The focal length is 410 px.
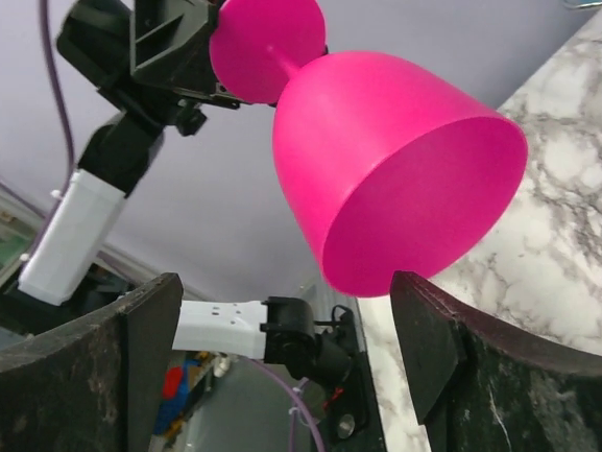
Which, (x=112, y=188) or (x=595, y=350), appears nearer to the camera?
(x=595, y=350)

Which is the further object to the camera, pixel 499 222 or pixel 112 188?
pixel 499 222

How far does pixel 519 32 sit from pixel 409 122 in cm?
64.7

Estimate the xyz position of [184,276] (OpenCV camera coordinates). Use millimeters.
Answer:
(-247, 106, 870)

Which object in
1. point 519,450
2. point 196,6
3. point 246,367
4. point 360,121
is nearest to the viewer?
point 519,450

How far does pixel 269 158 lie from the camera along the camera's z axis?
73.3 centimetres

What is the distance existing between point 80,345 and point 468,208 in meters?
0.152

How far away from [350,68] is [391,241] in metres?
0.071

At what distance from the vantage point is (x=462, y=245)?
180 millimetres

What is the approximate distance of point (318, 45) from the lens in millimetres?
257

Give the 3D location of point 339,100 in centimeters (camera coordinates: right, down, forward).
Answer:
(1.3, -4.3, 14.1)

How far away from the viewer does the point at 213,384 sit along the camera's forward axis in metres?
0.969

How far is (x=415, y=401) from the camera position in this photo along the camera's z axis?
0.388 feet

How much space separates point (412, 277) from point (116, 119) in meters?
0.347

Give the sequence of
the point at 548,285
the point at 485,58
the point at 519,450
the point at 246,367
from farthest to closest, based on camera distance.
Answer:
the point at 246,367 > the point at 485,58 > the point at 548,285 > the point at 519,450

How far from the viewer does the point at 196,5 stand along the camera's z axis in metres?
0.231

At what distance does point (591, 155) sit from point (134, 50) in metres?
0.469

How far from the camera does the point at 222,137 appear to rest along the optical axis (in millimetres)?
712

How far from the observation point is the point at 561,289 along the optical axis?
15.41 inches

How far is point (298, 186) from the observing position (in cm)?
14.9

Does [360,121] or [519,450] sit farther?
[360,121]

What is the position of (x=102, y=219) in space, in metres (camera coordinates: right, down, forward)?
(-0.204, -0.006, 0.423)

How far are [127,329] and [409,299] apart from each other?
7.9cm
